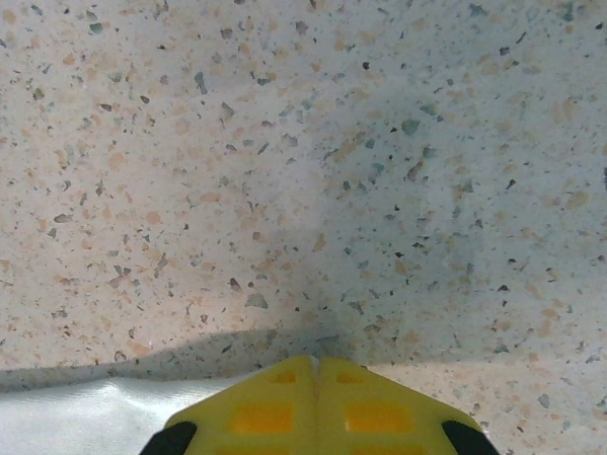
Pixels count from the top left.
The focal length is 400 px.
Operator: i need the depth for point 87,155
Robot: roughly 97 mm
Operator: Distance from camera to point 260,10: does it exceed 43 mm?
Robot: yes
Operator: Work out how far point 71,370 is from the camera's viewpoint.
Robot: roughly 111 mm
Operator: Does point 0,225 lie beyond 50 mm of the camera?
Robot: yes
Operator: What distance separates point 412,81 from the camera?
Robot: roughly 83 mm
